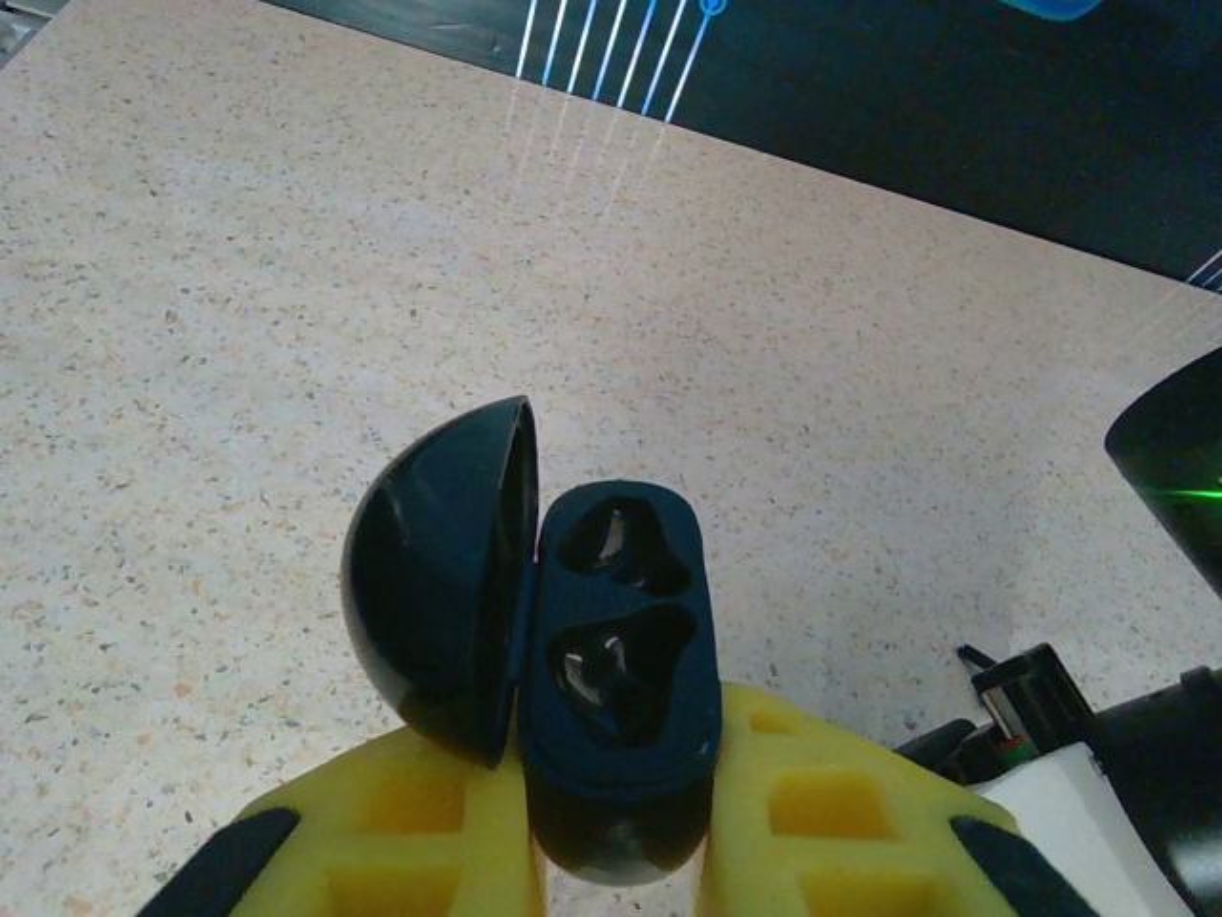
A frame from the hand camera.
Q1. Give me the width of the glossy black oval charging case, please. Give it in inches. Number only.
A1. 1.7

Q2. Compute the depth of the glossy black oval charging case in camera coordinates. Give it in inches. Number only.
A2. 3.2

